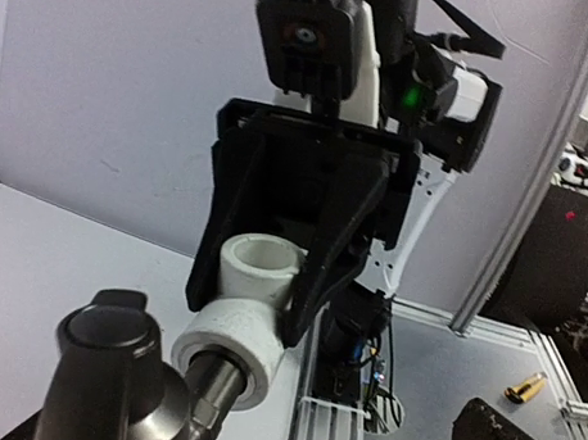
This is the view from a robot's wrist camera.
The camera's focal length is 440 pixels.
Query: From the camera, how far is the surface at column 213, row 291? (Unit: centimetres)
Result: roughly 16.5 cm
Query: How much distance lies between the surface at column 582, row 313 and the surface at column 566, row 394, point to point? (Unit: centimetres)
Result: roughly 187.8 cm
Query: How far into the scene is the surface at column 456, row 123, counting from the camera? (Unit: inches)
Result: roughly 19.3 in
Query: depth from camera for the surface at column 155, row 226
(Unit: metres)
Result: roughly 0.810 m
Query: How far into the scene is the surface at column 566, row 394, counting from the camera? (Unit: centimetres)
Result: roughly 72.0 cm
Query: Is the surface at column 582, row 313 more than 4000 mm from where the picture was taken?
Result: no
